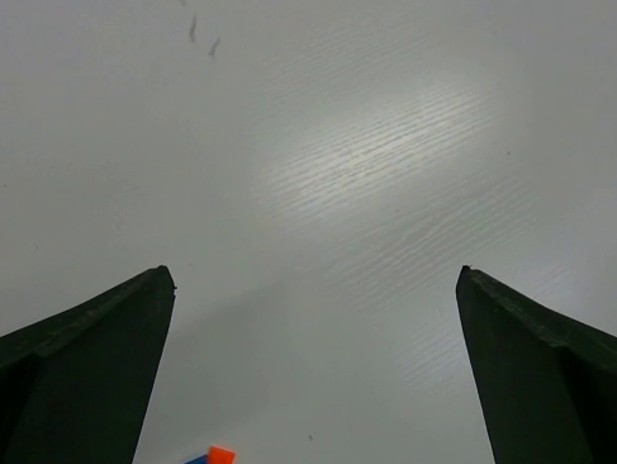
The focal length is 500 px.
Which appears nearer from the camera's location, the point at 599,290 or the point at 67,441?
the point at 67,441

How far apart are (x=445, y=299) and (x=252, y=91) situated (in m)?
0.193

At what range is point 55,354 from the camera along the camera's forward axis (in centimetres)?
9.1

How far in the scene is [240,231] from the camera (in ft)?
1.052

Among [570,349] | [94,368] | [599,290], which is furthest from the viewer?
[599,290]

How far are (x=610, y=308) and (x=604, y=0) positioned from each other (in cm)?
24.0

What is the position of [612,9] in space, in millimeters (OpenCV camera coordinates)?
(239, -174, 369)

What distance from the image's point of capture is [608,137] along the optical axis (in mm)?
369

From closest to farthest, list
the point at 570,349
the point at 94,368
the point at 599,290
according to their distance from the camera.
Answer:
the point at 570,349, the point at 94,368, the point at 599,290

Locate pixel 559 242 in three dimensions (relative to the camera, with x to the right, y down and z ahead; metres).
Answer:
(0.188, 0.008, 0.361)

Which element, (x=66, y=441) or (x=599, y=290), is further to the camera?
(x=599, y=290)

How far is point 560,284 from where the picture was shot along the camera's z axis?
362 mm

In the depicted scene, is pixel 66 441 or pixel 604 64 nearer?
pixel 66 441

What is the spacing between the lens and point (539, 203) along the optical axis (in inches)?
14.10

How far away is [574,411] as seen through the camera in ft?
0.252

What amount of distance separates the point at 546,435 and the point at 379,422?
0.875ft

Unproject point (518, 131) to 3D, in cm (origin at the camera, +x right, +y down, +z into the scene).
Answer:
(15.5, -7.4, 35.5)

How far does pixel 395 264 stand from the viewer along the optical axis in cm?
33.9

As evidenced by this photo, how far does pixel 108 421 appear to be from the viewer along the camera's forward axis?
0.366 feet

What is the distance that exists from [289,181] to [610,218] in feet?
0.820

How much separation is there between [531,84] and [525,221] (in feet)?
0.336

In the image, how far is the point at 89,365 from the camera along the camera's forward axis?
0.339ft

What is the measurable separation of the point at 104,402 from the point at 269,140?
0.235 m
